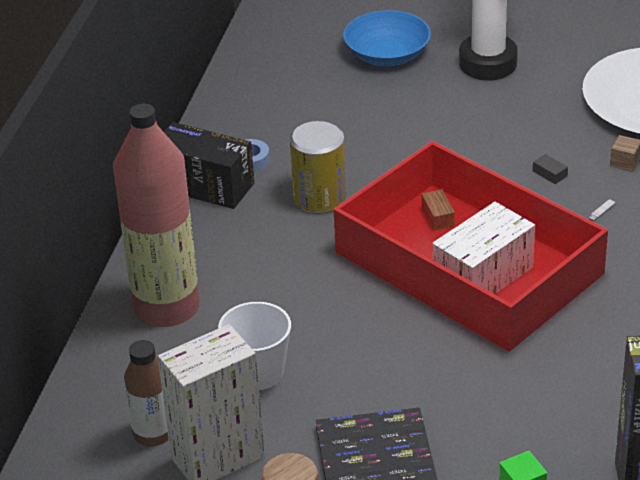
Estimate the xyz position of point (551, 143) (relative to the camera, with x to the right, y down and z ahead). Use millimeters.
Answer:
(335, -140, 2582)

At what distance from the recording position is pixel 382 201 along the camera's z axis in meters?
2.43

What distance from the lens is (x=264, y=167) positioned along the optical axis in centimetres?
256.2

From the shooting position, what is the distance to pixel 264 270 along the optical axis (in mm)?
2388

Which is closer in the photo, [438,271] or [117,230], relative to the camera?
[438,271]

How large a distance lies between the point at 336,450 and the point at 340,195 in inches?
18.76

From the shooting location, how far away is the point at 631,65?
270.4 centimetres

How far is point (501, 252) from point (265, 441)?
403mm

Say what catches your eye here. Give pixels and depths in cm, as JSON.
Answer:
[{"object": "bottle", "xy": [145, 395], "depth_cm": 209.0}, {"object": "box", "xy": [212, 404], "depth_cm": 202.2}]

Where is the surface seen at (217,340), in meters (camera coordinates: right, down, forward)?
(-0.117, 0.115, 2.034)

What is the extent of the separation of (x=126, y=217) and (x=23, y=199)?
153 mm

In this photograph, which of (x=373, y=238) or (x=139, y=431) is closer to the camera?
(x=139, y=431)

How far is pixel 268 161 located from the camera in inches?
101.11

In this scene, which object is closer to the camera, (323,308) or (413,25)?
(323,308)

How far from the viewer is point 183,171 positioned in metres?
2.19

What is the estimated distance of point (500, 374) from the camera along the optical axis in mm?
2216

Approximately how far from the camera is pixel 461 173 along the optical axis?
8.049ft

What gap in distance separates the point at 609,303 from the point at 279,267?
0.44 metres
